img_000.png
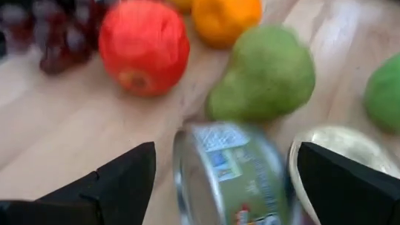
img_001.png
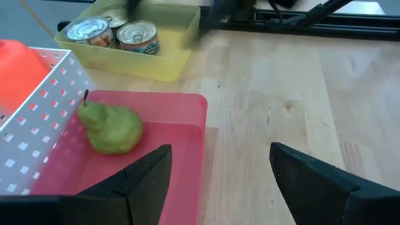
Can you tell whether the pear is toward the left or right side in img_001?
Left.
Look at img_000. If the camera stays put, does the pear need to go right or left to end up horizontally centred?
Left.
